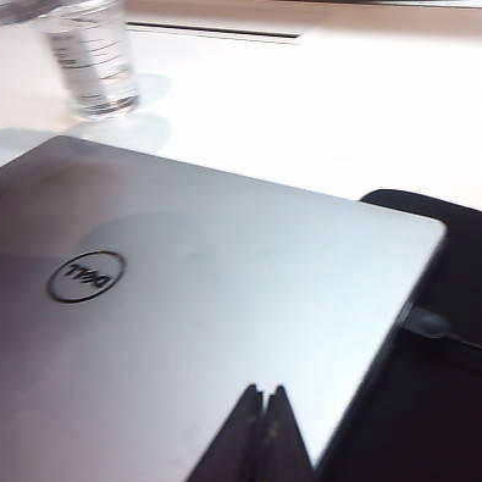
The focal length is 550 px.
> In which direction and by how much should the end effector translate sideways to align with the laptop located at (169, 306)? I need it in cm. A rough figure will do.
left 7
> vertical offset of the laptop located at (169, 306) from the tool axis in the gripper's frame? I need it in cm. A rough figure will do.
down 11
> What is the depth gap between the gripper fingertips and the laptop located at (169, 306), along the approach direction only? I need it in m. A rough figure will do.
0.14
